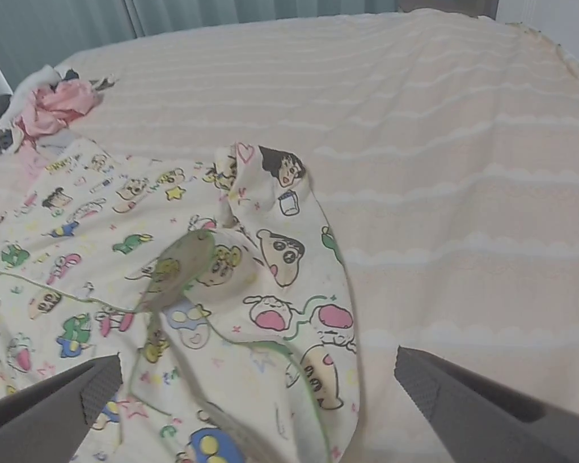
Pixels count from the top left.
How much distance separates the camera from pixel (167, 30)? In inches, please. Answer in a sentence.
In this image, the depth of pixel (167, 30) is roughly 51.2 inches.
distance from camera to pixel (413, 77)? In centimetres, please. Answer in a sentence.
In this image, the depth of pixel (413, 77) is roughly 43.8 centimetres.
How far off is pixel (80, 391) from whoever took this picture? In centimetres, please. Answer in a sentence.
The z-distance from the camera to pixel (80, 391) is 6.0 centimetres.
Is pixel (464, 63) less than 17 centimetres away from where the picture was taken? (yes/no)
No.
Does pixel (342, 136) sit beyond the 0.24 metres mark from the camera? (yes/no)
Yes.
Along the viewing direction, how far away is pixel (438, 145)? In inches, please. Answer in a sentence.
From where the picture was taken, pixel (438, 145) is about 12.6 inches away.
